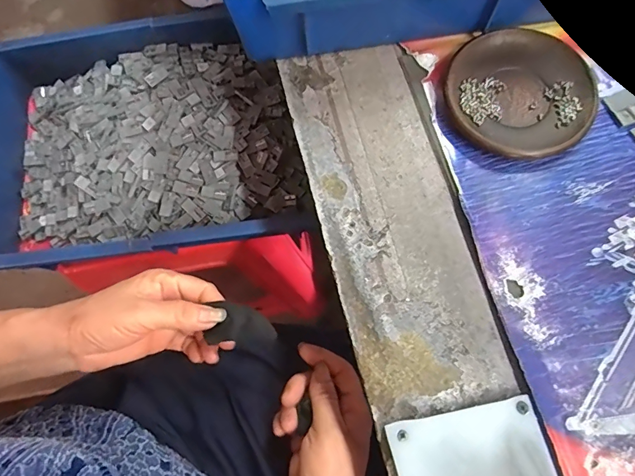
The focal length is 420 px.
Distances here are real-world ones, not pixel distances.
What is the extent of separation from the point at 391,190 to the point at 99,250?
0.307 metres

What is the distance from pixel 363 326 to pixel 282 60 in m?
0.236

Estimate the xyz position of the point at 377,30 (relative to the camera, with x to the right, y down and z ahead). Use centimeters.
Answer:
(4.9, -16.9, 33.8)

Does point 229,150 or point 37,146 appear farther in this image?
point 37,146

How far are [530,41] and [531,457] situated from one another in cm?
31.2

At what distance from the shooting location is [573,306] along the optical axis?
28.7cm

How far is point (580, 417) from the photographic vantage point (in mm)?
267

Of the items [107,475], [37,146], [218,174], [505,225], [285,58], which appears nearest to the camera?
[107,475]

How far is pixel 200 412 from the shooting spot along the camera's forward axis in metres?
0.373

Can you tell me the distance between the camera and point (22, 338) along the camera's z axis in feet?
0.949

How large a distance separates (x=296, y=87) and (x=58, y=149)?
35.0 cm

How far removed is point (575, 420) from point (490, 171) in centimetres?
18.0

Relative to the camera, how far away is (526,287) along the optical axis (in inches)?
11.51

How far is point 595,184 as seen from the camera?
0.314 meters

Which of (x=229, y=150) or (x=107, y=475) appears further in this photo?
(x=229, y=150)

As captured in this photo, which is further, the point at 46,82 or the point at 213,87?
the point at 46,82

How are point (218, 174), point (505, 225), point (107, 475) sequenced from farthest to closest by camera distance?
point (218, 174), point (505, 225), point (107, 475)

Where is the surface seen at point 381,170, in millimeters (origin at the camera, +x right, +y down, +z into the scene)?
(51, -54, 328)

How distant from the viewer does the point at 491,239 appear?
30.3 centimetres

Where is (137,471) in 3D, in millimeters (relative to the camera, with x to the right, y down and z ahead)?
(-131, 170, 302)

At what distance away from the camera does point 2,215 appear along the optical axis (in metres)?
0.519

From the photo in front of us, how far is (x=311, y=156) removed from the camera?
33.4 cm

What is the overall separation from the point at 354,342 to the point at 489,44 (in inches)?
10.31
